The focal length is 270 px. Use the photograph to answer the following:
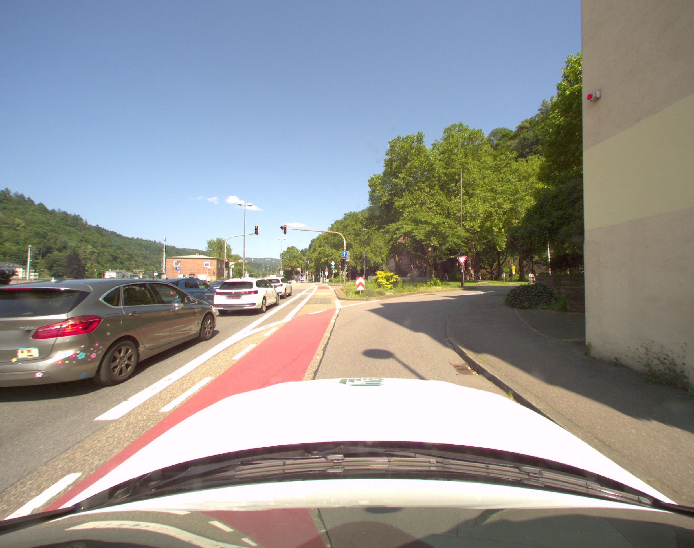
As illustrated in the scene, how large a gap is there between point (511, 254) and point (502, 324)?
26.9 feet

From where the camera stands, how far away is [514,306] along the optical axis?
402 inches

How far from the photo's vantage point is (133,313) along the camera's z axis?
4.46 meters

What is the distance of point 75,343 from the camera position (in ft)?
12.0

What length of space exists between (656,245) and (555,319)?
15.6 feet

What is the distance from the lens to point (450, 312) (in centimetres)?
1042

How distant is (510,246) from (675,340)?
11934 millimetres

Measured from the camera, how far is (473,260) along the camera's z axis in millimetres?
63897

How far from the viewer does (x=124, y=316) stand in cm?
423

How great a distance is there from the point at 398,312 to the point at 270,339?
555cm

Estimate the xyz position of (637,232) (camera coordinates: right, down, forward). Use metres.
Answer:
(3.98, -0.56, 3.59)

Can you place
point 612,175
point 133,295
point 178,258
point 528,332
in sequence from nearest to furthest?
point 612,175 → point 133,295 → point 528,332 → point 178,258

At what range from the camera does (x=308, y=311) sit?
1176 cm

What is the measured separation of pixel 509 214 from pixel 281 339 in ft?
128

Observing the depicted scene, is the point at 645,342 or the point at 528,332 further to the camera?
the point at 528,332

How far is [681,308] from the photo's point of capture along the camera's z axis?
297cm

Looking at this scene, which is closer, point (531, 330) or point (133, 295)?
point (133, 295)

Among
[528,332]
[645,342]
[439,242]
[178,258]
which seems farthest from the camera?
[178,258]

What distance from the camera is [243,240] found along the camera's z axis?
108ft

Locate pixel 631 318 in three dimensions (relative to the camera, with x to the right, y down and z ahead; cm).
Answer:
(398, 61, 366)

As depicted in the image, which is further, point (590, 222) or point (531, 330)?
point (531, 330)

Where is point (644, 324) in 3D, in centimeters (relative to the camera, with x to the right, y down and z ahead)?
(401, 67, 352)

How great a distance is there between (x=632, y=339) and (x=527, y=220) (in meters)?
11.4
